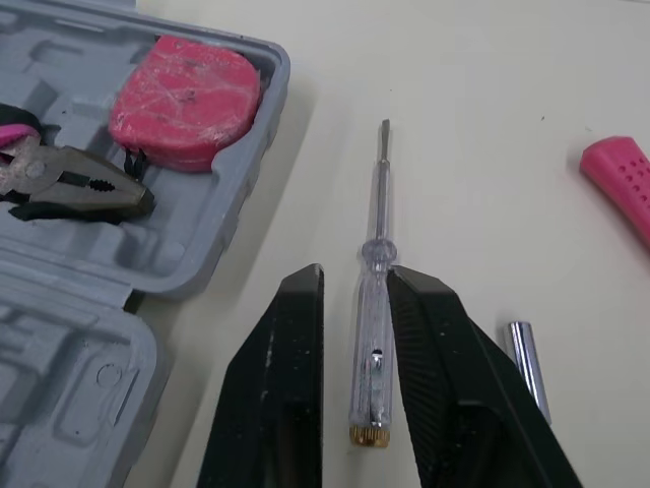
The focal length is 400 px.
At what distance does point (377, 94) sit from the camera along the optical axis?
19.1 cm

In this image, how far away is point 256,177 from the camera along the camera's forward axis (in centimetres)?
16.6

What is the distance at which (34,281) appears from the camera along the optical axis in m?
0.134

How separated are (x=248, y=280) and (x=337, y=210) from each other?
4.6cm

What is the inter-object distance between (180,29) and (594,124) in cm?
20.3

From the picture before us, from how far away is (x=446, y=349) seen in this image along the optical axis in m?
0.066

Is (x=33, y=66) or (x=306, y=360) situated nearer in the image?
(x=306, y=360)

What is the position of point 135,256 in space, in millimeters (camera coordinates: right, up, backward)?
(-70, -3, -146)

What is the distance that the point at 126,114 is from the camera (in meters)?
0.164

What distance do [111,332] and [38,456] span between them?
4.3cm

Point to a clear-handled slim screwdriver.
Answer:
[378, 194]

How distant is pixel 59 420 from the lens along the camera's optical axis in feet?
0.412

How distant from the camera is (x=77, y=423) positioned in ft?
0.412

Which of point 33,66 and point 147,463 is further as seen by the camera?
point 33,66

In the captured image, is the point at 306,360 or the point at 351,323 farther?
the point at 351,323

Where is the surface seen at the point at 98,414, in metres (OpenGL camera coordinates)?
(-0.073, -0.053, -0.126)

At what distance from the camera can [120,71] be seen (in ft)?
0.612

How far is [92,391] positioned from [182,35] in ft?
0.523
